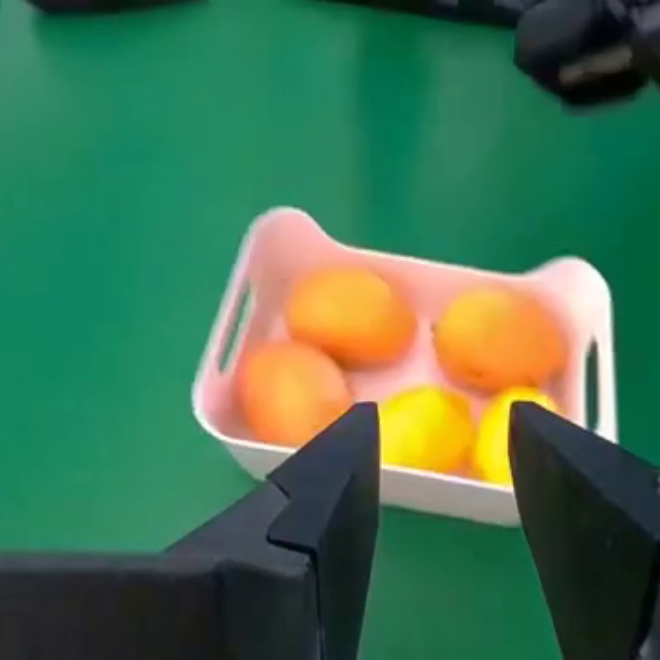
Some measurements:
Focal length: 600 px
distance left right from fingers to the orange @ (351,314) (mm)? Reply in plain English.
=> The horizontal offset in the image from the tool tip to the orange @ (351,314) is 32 millimeters left.
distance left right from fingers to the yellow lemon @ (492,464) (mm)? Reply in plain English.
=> The horizontal offset in the image from the tool tip to the yellow lemon @ (492,464) is 41 millimeters right.
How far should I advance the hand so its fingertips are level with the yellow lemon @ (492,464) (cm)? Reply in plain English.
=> Projected onto the approach axis, the distance from the fingertips to the yellow lemon @ (492,464) comes to 16.5 centimeters.
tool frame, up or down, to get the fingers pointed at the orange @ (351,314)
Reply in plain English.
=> To aim directly at the orange @ (351,314), the end effector must shift, in its own frame, down.
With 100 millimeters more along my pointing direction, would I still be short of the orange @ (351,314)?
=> yes
